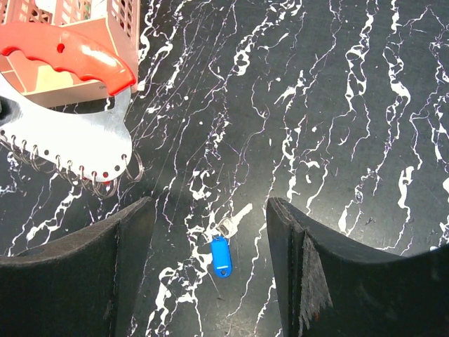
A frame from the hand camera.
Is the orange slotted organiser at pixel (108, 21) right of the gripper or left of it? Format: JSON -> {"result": "left"}
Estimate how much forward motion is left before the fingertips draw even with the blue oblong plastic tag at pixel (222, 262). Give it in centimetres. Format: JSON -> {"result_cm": 4.5}
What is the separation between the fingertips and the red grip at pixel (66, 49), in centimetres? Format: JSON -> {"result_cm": 14.3}
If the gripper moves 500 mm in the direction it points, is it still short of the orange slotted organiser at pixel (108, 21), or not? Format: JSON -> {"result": false}
